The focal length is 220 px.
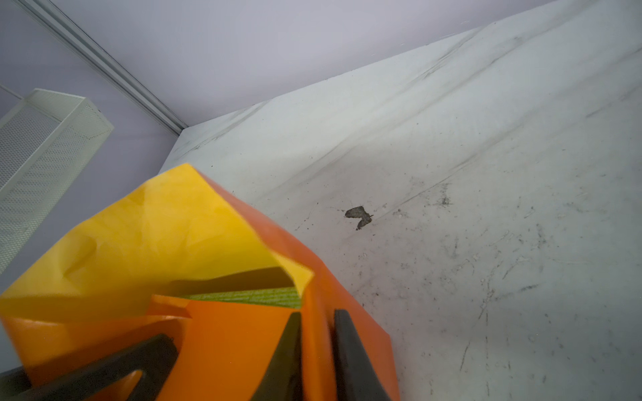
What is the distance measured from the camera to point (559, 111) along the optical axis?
0.220 meters

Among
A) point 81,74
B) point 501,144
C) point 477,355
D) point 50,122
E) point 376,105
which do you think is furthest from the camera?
point 81,74

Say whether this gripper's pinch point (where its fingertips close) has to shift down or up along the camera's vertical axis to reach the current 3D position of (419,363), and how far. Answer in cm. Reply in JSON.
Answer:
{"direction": "down", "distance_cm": 7.2}

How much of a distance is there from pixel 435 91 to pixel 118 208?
1.127ft

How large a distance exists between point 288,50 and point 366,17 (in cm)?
14.8

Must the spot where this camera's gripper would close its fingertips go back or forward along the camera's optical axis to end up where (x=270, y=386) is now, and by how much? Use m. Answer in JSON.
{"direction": "back", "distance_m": 0.037}

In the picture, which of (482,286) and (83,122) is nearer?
(482,286)

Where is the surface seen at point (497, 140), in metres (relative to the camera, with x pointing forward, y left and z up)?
(0.234, -0.187, 0.054)

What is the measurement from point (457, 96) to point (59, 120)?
64.8 centimetres

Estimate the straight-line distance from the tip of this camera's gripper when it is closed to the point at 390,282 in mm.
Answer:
139

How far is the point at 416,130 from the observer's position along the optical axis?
0.283m

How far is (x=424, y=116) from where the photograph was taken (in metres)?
0.288

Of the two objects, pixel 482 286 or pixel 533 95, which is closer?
pixel 482 286

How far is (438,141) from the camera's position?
0.862 feet

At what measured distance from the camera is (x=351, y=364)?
2.56 inches

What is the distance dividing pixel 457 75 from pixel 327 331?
34.3cm

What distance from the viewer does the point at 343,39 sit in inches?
15.31

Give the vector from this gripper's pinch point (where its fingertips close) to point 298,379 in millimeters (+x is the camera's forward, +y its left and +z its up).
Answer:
(-28, 6, -1)

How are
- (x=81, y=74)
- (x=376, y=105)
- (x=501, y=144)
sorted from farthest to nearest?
(x=81, y=74), (x=376, y=105), (x=501, y=144)

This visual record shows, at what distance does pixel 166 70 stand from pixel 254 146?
0.297 metres

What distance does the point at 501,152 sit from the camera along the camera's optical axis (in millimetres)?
226

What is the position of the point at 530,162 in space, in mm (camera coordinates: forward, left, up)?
(210, -200, 29)

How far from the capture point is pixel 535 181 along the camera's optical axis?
0.660ft

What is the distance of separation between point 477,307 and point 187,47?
0.602 m

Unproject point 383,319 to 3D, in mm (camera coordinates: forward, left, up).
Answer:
(202, -60, -103)

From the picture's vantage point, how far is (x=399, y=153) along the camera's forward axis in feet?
0.911

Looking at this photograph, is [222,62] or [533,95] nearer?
[533,95]
